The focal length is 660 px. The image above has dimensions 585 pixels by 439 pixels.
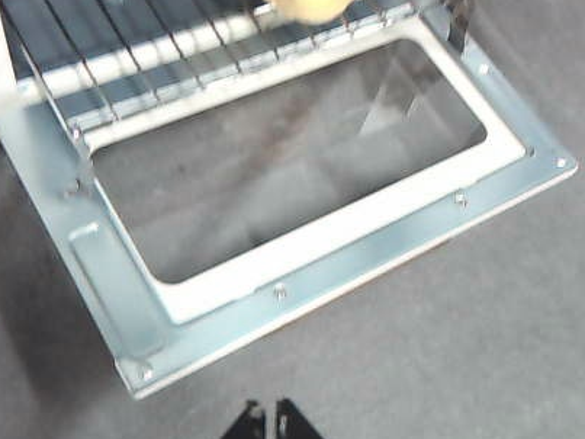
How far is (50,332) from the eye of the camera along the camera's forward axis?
32.9cm

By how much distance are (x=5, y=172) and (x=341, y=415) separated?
22.9cm

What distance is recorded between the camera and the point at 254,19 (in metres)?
0.395

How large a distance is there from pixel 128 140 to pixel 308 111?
118 mm

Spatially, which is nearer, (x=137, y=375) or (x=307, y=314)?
(x=137, y=375)

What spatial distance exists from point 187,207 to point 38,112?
94mm

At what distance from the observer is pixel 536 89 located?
491 millimetres

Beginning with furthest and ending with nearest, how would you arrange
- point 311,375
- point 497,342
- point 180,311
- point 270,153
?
point 270,153
point 497,342
point 311,375
point 180,311

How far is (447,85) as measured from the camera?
1.559 feet

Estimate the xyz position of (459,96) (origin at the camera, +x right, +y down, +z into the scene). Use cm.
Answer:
(11.6, -8.5, 47.2)

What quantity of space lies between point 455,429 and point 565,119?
0.250 meters

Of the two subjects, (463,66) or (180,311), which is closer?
(180,311)

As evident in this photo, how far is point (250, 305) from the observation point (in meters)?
0.315

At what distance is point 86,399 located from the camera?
0.316 meters

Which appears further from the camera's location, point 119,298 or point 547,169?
point 547,169

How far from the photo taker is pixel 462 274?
0.401 metres

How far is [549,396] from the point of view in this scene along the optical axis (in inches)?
14.65

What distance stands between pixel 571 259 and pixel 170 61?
10.80 inches

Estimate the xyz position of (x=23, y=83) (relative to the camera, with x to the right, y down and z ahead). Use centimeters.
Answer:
(-13.2, -6.7, 32.7)

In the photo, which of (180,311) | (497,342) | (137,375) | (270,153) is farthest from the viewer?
(270,153)

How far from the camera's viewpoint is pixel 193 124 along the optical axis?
412 millimetres

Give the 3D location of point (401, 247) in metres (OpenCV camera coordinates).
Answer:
(0.057, 0.015, 0.350)

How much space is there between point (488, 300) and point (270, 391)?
146 mm
